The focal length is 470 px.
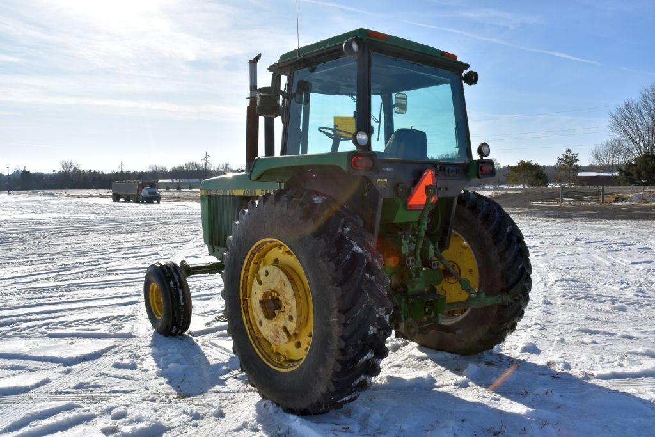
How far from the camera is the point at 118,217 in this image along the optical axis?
20.2 meters

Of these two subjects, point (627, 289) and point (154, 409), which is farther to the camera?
point (627, 289)

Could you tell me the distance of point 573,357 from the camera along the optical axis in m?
3.74

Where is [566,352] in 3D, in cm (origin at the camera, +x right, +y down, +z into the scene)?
(195, 109, 387)

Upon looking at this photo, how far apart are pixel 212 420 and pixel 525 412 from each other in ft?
6.27

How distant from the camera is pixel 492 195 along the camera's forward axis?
31.3m

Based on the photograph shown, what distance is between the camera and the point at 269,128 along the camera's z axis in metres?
4.26

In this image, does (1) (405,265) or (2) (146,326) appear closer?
(1) (405,265)

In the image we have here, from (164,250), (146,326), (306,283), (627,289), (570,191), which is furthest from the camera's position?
(570,191)

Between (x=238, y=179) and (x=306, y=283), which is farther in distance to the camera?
(x=238, y=179)

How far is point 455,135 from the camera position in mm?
3645

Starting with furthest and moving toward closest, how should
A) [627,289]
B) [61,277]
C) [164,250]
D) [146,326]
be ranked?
[164,250] > [61,277] > [627,289] > [146,326]

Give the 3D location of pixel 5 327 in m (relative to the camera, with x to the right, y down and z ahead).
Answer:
(-3.22, 1.09, 4.75)

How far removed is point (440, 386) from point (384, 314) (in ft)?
3.69

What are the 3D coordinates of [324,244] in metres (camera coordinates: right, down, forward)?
(-0.02, 0.14, 2.59)

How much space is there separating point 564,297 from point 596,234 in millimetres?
6955

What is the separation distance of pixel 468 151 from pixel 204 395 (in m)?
2.65

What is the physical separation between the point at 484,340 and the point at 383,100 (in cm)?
200

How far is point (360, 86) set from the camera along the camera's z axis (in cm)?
300

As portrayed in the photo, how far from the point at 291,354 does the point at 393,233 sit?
3.66ft

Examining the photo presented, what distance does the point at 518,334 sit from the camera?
4340 mm

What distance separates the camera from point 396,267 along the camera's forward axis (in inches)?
136

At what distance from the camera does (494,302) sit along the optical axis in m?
3.46
